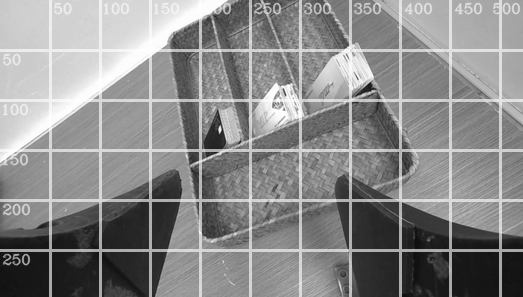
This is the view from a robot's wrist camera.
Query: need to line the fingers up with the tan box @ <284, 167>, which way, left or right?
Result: Right.
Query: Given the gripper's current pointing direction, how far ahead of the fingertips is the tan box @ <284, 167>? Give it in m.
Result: 0.132 metres.
